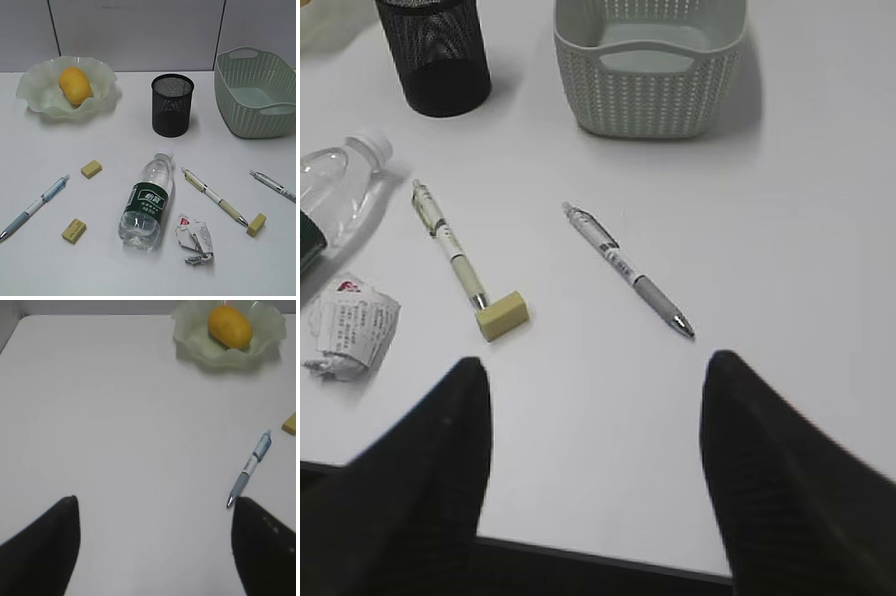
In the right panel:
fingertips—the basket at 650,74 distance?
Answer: 363 millimeters
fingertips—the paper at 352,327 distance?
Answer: 290 millimeters
